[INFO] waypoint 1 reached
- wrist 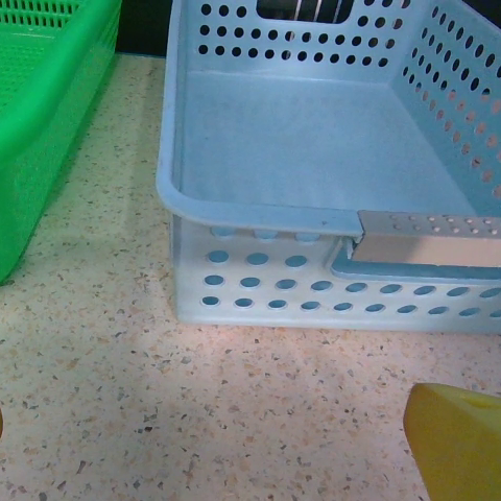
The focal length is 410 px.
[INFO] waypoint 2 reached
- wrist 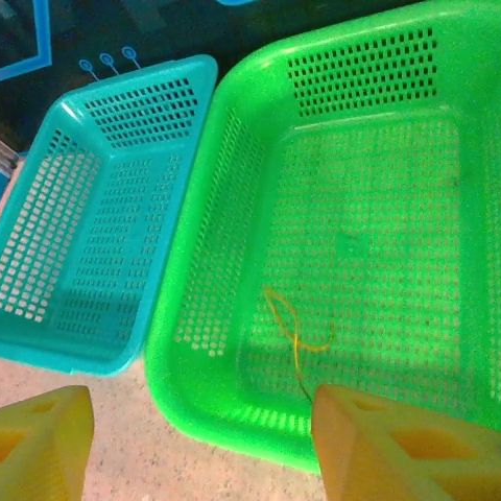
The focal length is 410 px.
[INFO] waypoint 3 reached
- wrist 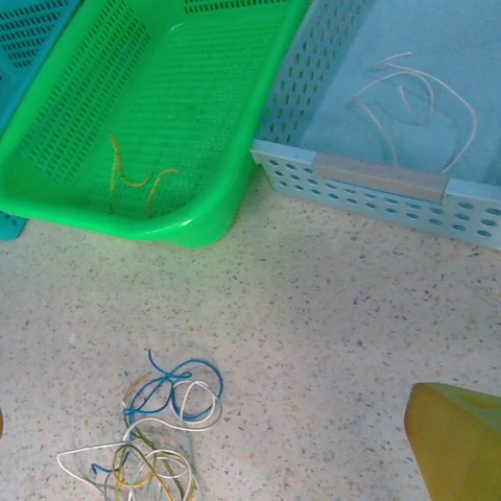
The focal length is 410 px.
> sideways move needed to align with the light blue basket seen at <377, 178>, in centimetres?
right 10.8
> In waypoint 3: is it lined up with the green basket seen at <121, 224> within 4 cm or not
No
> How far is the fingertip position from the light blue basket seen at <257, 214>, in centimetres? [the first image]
6.1
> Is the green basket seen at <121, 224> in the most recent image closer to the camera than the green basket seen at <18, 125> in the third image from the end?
No
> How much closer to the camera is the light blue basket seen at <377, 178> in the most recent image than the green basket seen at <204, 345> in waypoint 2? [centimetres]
11.3
